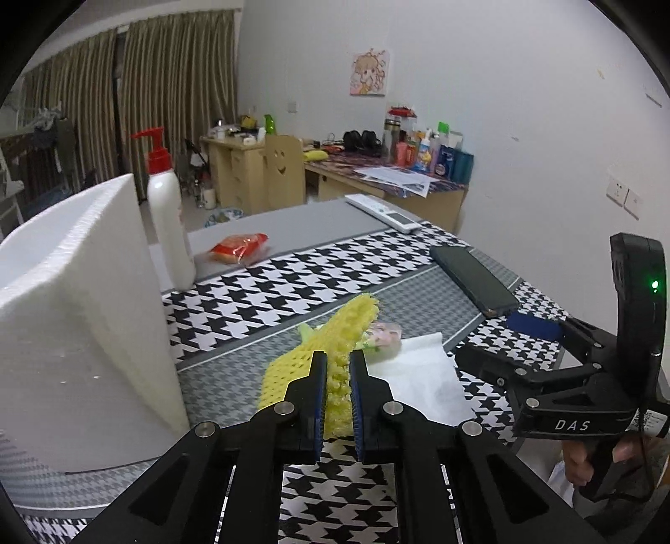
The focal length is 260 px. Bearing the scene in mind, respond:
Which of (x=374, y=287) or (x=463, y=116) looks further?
(x=463, y=116)

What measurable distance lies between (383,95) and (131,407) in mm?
1582

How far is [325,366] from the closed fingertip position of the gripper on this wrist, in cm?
2.3

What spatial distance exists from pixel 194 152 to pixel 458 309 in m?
3.166

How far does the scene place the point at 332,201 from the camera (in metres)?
0.553

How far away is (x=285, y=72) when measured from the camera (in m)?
1.651

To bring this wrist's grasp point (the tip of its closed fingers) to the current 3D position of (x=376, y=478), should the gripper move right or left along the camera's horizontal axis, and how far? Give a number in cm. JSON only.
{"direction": "right", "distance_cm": 2.8}

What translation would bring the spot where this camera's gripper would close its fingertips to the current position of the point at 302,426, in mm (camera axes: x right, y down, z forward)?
(-11, 8, -57)

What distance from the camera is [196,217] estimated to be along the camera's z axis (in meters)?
2.204

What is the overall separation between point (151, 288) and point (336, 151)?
1232mm

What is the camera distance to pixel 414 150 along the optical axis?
3.379 ft

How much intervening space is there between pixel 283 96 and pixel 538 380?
256.2cm

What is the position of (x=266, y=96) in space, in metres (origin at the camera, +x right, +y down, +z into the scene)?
(-0.738, -2.017, 2.040)

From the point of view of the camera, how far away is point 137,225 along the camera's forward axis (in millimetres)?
168

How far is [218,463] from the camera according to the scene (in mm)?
57

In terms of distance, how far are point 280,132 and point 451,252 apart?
231.1 centimetres

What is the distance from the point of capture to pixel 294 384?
95 millimetres

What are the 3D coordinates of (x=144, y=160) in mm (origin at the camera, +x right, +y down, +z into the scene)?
(-2504, -1697, 2330)

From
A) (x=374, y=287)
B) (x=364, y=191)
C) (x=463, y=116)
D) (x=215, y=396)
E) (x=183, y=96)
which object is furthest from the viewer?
(x=183, y=96)

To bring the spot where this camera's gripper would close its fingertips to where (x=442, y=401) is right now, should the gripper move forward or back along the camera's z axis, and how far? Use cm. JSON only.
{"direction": "forward", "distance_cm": 5.7}

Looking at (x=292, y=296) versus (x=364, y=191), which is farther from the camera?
(x=364, y=191)

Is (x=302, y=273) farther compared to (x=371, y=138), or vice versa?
(x=371, y=138)

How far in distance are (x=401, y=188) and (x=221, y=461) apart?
77.9 cm

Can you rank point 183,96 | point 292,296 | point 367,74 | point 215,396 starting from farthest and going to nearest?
1. point 183,96
2. point 367,74
3. point 292,296
4. point 215,396

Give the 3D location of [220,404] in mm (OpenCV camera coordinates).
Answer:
(-95, 93, 182)

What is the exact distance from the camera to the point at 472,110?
2.647ft

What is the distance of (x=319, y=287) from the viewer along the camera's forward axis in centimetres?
31.1
